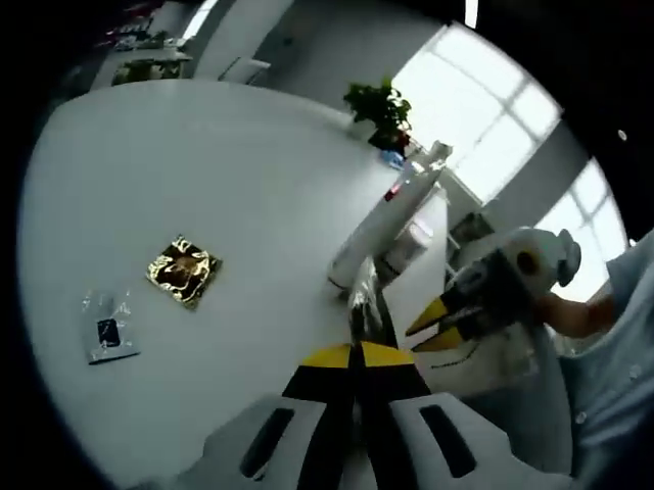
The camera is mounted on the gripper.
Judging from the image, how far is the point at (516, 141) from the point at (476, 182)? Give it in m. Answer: 0.733 metres
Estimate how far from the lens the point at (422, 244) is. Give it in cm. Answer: 19.4 centimetres
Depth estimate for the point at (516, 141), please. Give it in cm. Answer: 160.3 centimetres
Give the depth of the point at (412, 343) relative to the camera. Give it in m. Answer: 0.268 metres
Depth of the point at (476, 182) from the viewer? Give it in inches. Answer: 79.7 inches
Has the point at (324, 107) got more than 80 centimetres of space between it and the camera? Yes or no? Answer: Yes
